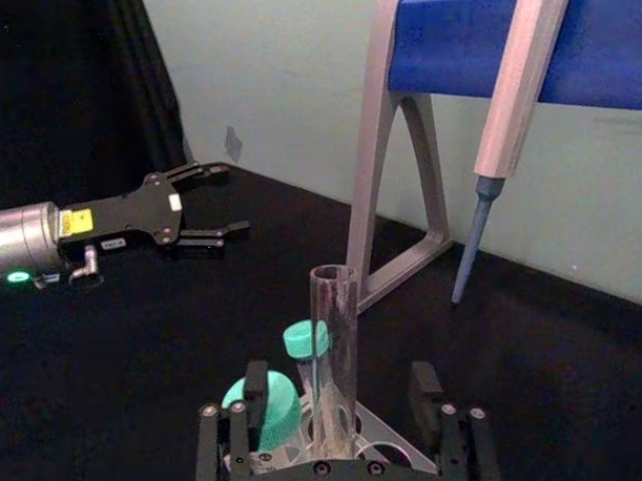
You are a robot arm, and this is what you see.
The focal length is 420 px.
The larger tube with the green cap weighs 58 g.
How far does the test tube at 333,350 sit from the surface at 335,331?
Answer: ~7 mm
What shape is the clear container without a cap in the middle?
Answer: It is a tall, narrow cylinder.
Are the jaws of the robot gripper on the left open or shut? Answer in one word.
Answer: Open
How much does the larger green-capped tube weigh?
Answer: 58 g
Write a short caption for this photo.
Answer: Robot gripper over a rack of lab tubes
